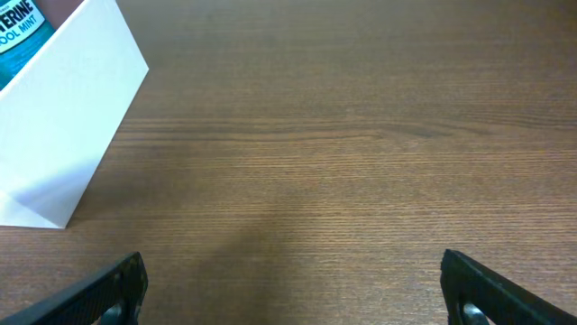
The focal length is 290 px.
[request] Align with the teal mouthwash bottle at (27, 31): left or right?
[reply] Left
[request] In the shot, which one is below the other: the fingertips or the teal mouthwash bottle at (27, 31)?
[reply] The fingertips
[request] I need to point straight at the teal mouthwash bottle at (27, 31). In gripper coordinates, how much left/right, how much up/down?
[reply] Left by 20.8cm, up by 6.9cm
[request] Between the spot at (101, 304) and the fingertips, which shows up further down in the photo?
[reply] The spot at (101, 304)
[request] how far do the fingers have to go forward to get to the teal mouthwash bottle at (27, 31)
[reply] 18.1cm
